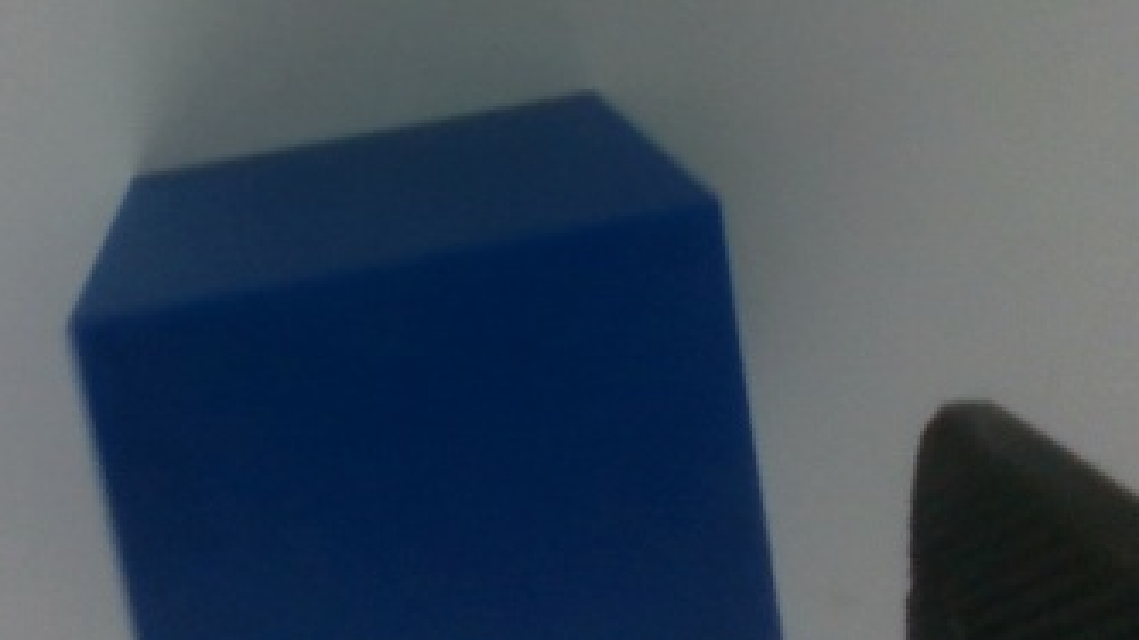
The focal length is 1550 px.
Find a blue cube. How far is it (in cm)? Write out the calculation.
Pixel: (436, 429)
Opposite edges: (110, 511), (750, 421)
Apparent size = √((750 − 110)² + (511 − 421)²) = 646 px
Actual size ≈ 5.9 cm
Depth = focal length × actual size ÷ apparent size = 1550 × 5.9 ÷ 646 = 14.2 cm
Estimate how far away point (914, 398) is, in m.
0.184
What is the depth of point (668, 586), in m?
0.144
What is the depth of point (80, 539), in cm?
18.6
